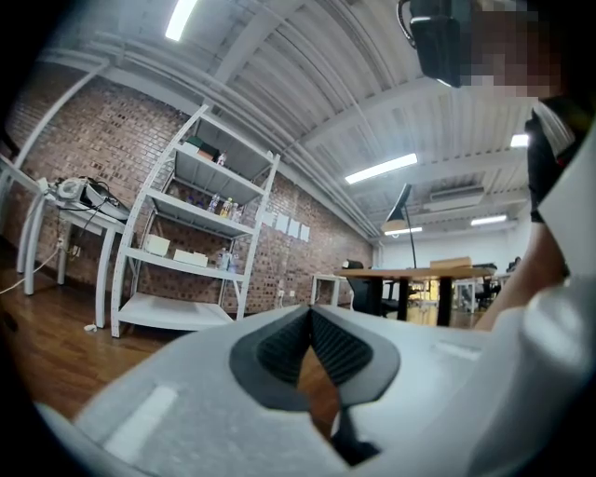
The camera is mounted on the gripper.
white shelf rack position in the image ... x=191, y=233
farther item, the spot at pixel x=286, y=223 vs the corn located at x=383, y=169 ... not in view
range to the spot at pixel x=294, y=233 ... 2.3 metres
